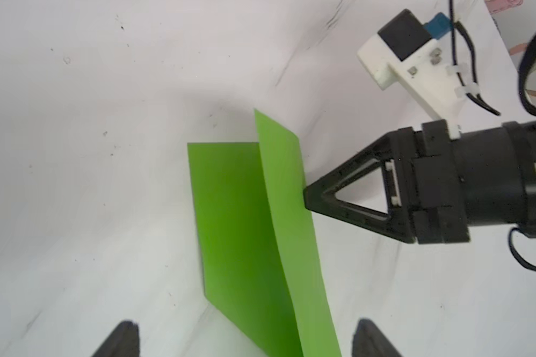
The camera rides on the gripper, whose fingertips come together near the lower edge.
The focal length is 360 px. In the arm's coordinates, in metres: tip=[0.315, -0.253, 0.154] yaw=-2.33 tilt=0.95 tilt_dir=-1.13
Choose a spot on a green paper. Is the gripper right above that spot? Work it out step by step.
Green paper: at (278, 319)
Going straight down, the gripper lands at: (132, 321)
Error right in the picture: about 0.100 m
Error up in the picture: about -0.002 m
Picture right, in the arm's axes = (cos(yaw), sin(yaw)) = (cos(-2.33), sin(-2.33)) = (-0.688, -0.725)
Picture up, in the arm's axes = (-sin(yaw), cos(yaw)) = (0.725, -0.688)
Move = error right * picture right + error up * picture up = 0.100 * (-0.688, -0.725) + (-0.002) * (0.725, -0.688) = (-0.070, -0.071) m
Goal = tip + move = (0.315, -0.253) + (-0.070, -0.071) = (0.245, -0.324) m
Length of the move = sqrt((-0.070)^2 + (-0.071)^2) = 0.100 m
Lined up (within 0.02 m)? 0.100 >= 0.02, so no
